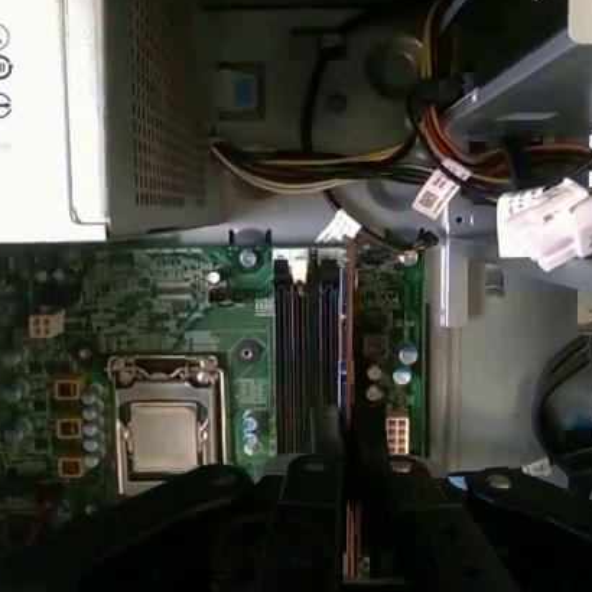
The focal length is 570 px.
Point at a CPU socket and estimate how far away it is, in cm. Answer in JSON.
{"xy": [171, 397], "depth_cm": 26.0}
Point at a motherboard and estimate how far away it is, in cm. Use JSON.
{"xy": [64, 379], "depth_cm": 26.0}
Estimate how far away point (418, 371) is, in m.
0.261
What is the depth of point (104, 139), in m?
0.115
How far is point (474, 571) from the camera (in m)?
0.077
